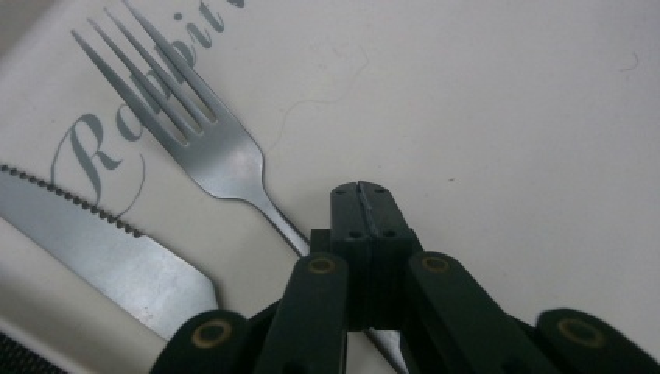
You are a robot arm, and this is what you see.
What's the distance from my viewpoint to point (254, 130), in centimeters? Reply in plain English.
From the lens, point (254, 130) is about 11.7 cm away.
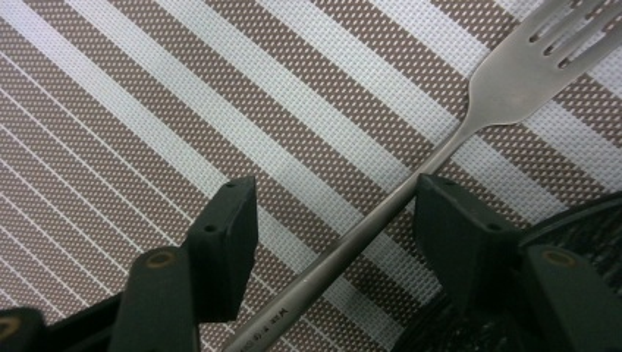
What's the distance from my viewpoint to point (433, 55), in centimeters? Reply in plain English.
From the lens, point (433, 55) is about 10.7 cm away.
